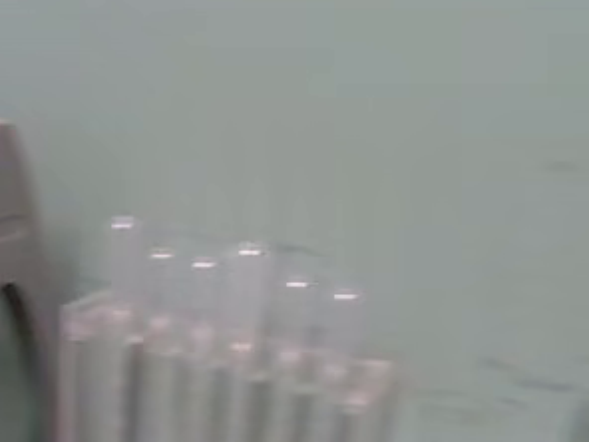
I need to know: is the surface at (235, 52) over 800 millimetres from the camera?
no
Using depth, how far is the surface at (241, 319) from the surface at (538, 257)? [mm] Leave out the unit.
134
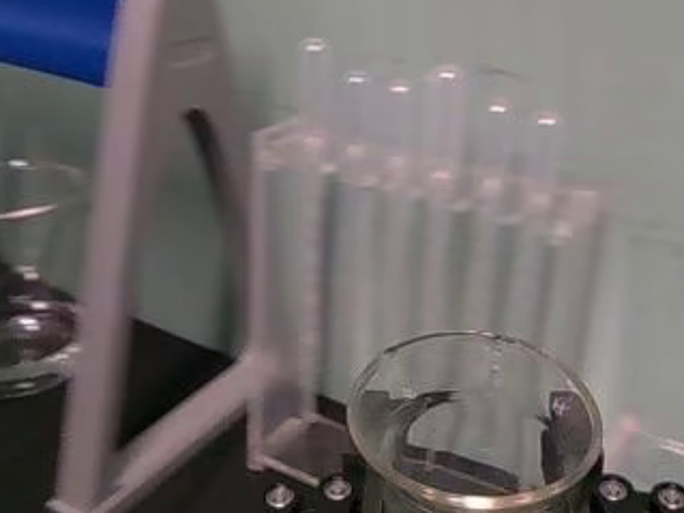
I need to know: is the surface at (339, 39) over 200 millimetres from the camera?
yes
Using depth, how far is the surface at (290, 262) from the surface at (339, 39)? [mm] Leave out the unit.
119
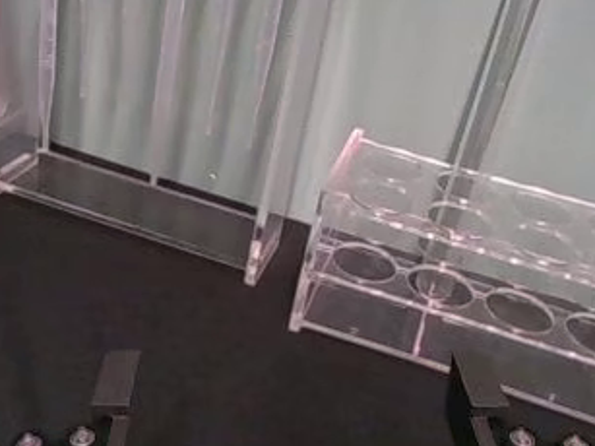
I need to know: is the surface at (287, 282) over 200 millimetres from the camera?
yes
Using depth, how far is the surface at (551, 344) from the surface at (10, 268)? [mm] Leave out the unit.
256
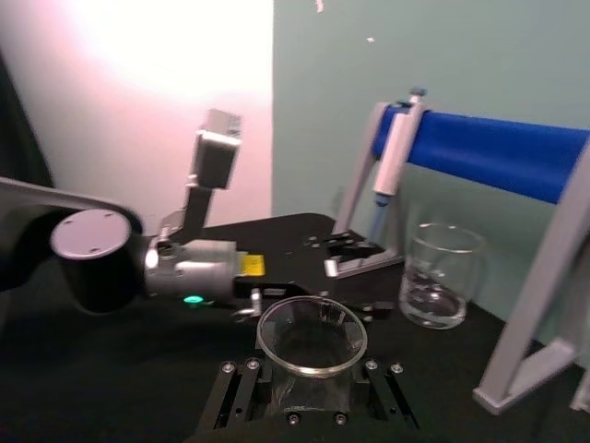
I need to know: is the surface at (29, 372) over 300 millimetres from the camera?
yes
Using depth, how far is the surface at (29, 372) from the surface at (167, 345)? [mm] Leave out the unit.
141
